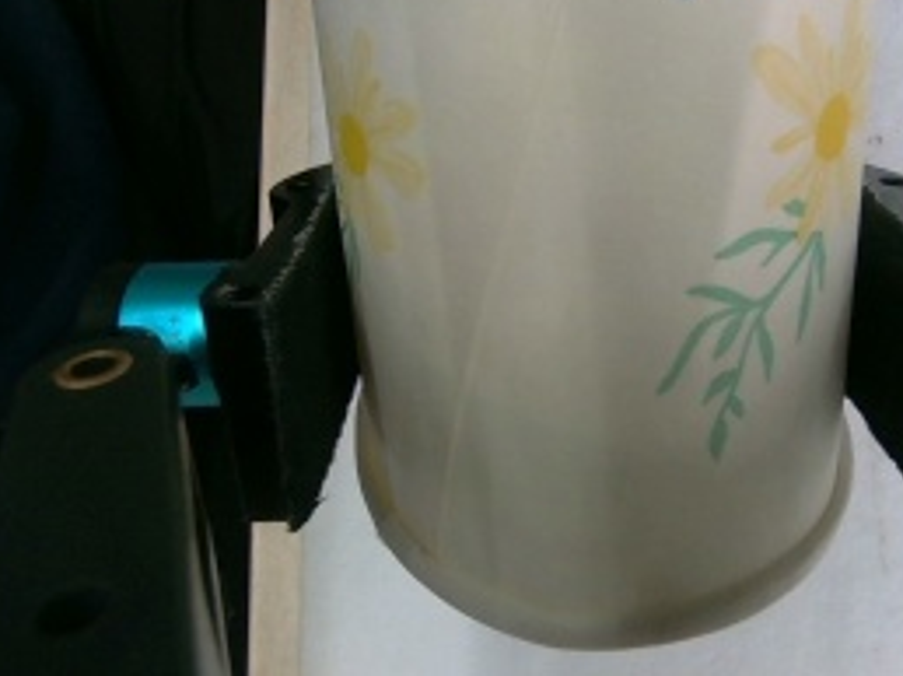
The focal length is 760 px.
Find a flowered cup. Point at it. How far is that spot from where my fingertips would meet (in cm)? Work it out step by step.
Where the fingertips would meet: pixel (588, 299), depth ≈ 11.2 cm
Flowered cup: pixel (593, 239), depth ≈ 7.2 cm
Ahead = object depth - fingertip depth = 7.2 - 11.2 = -4.0 cm
Right of the fingertips ≈ -0.3 cm
Down from the fingertips ≈ -0.8 cm
Distance = √(ahead² + right² + down²) = √((-4.0)² + (-0.3)² + (-0.8)²) = 4.1 cm
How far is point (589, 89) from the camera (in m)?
0.067
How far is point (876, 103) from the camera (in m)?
0.205
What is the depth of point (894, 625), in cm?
18.2
